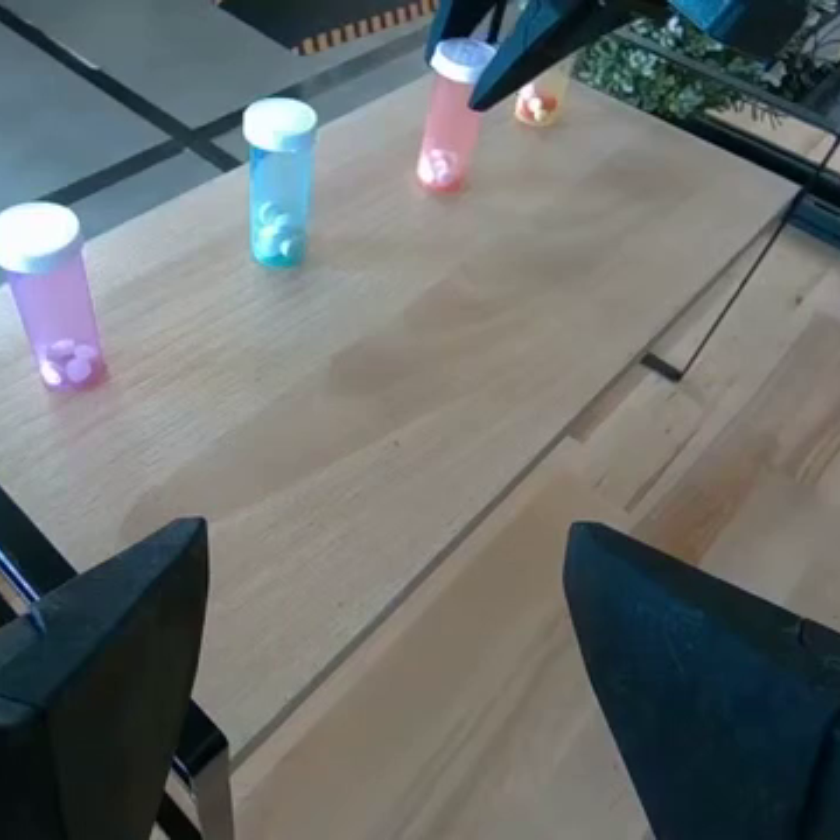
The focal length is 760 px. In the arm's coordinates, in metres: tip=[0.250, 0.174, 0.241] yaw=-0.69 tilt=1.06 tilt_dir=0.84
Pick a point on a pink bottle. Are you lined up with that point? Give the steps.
Pink bottle: at (50, 295)
Where the gripper would land if lowered straight down: (345, 776)
Offset right in the image ≈ -0.095 m
Offset up in the image ≈ 0.126 m
Image right, in the arm's axes = (cos(yaw), sin(yaw)) = (cos(-0.69), sin(-0.69)) = (0.771, -0.637)
Image up, in the arm's axes = (-sin(yaw), cos(yaw)) = (0.637, 0.771)
Move = offset right * image right + offset up * image up = -0.095 * (0.771, -0.637) + 0.126 * (0.637, 0.771) = (0.007, 0.158) m
Target = tip + move = (0.250, 0.174) + (0.007, 0.158) = (0.257, 0.332) m
Length of the move = sqrt(0.007^2 + 0.158^2) = 0.158 m
Lined up (within 0.02 m)? 0.158 >= 0.02, so no
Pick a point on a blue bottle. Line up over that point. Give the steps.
Blue bottle: at (278, 180)
Where the gripper would land if lowered straight down: (345, 776)
Offset right in the image ≈ -0.028 m
Offset up in the image ≈ 0.202 m
Image right, in the arm's axes = (cos(yaw), sin(yaw)) = (cos(-0.69), sin(-0.69)) = (0.771, -0.637)
Image up, in the arm's axes = (-sin(yaw), cos(yaw)) = (0.637, 0.771)
Move = offset right * image right + offset up * image up = -0.028 * (0.771, -0.637) + 0.202 * (0.637, 0.771) = (0.107, 0.174) m
Target = tip + move = (0.250, 0.174) + (0.107, 0.174) = (0.357, 0.348) m
Length of the move = sqrt(0.107^2 + 0.174^2) = 0.204 m
Lined up to begin with (within 0.02 m)? 0.204 >= 0.02, so no
